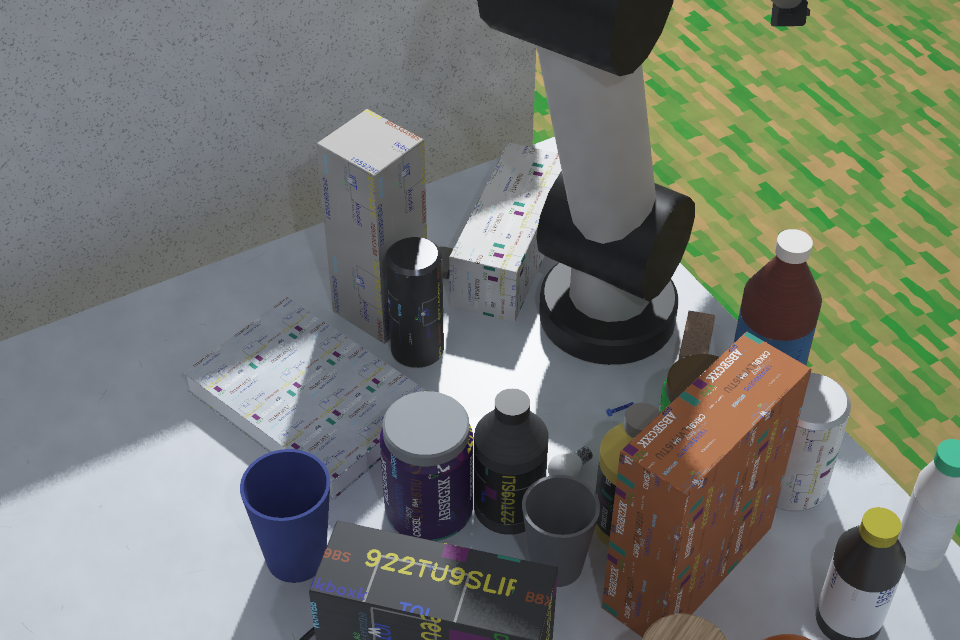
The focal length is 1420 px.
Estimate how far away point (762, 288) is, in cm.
124.5
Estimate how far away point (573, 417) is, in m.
1.366
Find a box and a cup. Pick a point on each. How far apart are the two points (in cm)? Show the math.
Box: at (702, 483), depth ~ 105.0 cm
Cup: at (285, 496), depth ~ 123.3 cm
Gap across the image ~ 33.5 cm
Depth gap = 123.3 - 105.0 = 18.3 cm
Total distance = sqrt(gap across the image**2 + depth gap**2) = sqrt(33.5**2 + 18.3**2) = 38.2 cm
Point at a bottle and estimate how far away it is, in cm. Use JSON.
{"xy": [933, 509], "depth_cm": 118.6}
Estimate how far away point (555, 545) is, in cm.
117.4
